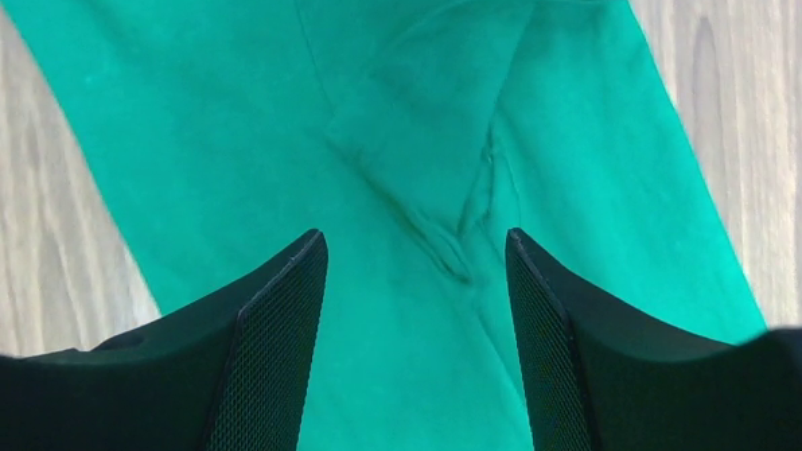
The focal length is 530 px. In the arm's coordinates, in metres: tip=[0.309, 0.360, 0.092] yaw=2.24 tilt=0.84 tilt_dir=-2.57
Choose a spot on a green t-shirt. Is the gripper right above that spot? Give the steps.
Green t-shirt: pixel (378, 46)
Spot straight below the gripper: (401, 211)
Error right in the picture ≈ -0.009 m
Error up in the picture ≈ 0.068 m
Picture right, in the arm's axes = (cos(yaw), sin(yaw)) = (cos(2.24), sin(2.24)) = (-0.620, 0.784)
Picture up, in the arm's axes = (-sin(yaw), cos(yaw)) = (-0.784, -0.620)
Move = error right × picture right + error up × picture up = -0.009 × (-0.620, 0.784) + 0.068 × (-0.784, -0.620) = (-0.048, -0.049) m
Target = tip + move = (0.309, 0.360) + (-0.048, -0.049) = (0.261, 0.311) m
Distance to move = √((-0.048)² + (-0.049)²) = 0.069 m
Lined up (within 0.02 m)? 0.069 ≥ 0.02, so no
